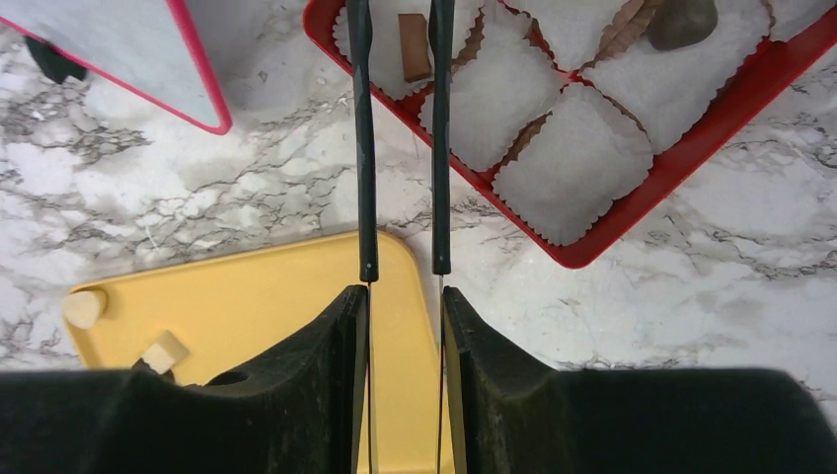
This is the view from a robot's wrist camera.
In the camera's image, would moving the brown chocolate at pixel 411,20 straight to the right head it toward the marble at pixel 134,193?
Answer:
no
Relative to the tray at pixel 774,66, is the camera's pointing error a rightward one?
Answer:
no
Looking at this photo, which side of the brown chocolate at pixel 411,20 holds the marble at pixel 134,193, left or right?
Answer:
left
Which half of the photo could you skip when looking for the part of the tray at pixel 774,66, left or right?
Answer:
left
